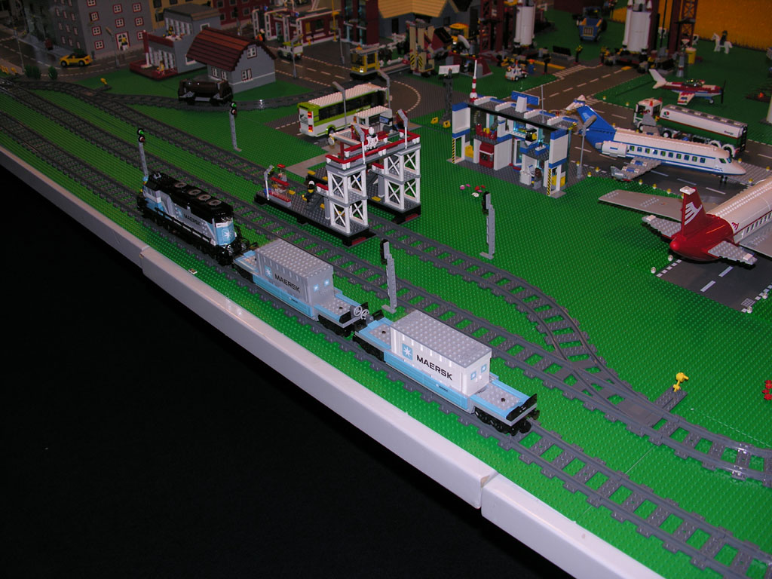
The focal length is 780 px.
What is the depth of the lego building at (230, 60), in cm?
222.8
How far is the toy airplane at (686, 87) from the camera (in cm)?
196.5
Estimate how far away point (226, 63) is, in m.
2.16
